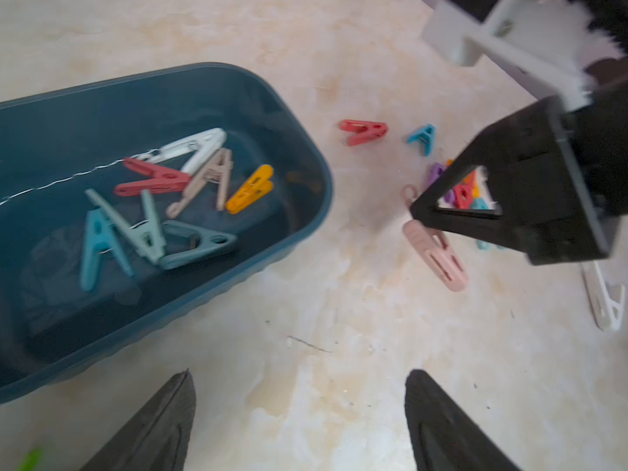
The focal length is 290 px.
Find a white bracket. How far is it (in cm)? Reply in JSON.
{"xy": [609, 309], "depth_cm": 28.5}
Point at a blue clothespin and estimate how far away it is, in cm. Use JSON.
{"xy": [99, 237], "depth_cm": 21.0}
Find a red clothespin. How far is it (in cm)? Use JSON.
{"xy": [369, 130], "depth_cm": 32.8}
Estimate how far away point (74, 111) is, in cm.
20.6
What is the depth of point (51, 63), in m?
0.287
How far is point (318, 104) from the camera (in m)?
0.348
